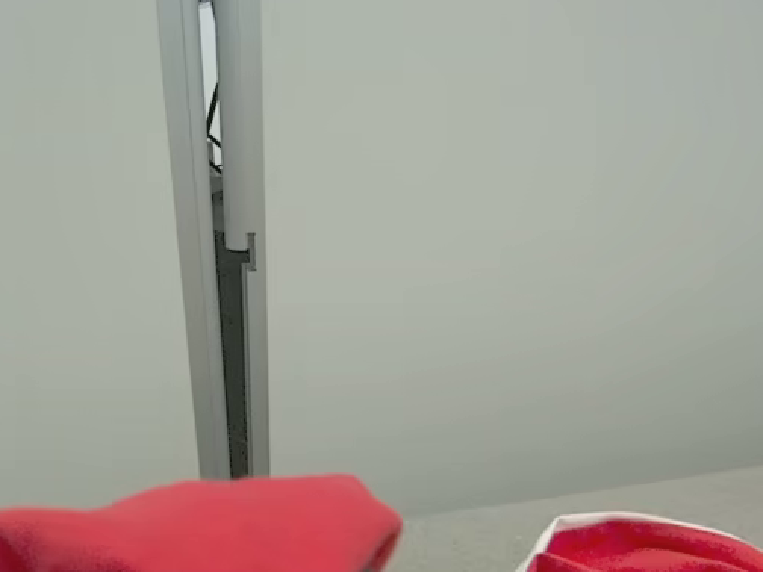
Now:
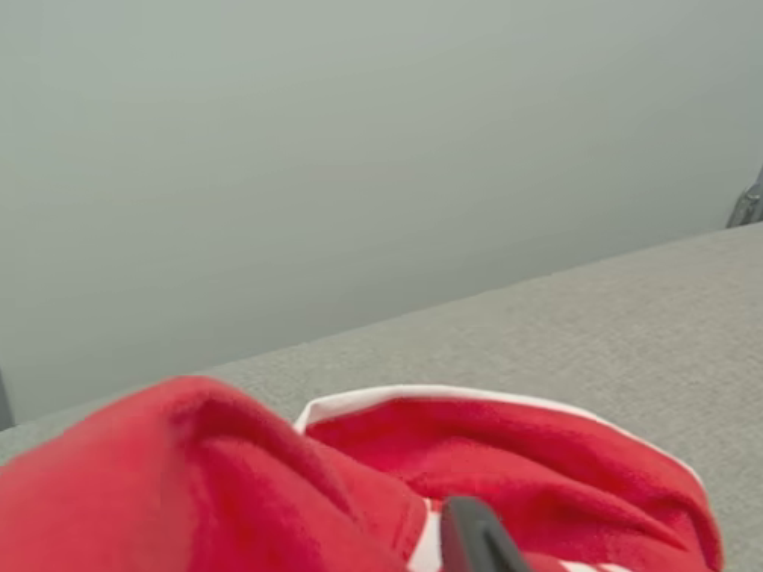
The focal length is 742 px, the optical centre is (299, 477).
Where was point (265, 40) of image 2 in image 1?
[526, 281]
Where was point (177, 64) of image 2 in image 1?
[460, 297]
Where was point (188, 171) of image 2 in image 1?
[456, 369]
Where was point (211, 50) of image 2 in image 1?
[485, 288]
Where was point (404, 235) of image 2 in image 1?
[623, 427]
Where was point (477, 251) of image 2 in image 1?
[689, 446]
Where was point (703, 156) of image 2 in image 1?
out of view
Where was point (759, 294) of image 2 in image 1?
out of view
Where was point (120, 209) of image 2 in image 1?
[402, 393]
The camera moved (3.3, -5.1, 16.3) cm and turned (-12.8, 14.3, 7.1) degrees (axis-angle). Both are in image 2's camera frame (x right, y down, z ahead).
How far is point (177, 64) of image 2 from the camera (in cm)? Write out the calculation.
Match in image 1: (460, 297)
Lens distortion: small
With the camera's turn undone = (460, 297) rotated by (12.8, -14.3, -7.1) degrees = (242, 105)
Disparity in x = 242 − 177 = 65 px
Pixels from centre = 242 − 299 = -57 px
Depth = (focal length × move right − pixels from centre × move ahead) ÷ disparity = (742 × 3.3 − (-57) × 16.3) ÷ 65 = (2448.6 − (-929.1)) ÷ 65 = 3377.7 ÷ 65 = 52.0 cm
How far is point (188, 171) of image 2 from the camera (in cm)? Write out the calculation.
Match in image 1: (456, 369)
Lens distortion: small
With the camera's turn undone = (456, 369) rotated by (12.8, -14.3, -7.1) degrees = (246, 186)
Disparity in x = 246 − 188 = 58 px
Pixels from centre = 246 − 299 = -53 px
Depth = (focal length × move right − pixels from centre × move ahead) ÷ disparity = (742 × 3.3 − (-53) × 16.3) ÷ 58 = (2448.6 − (-863.9)) ÷ 58 = 3312.5 ÷ 58 = 57.1 cm
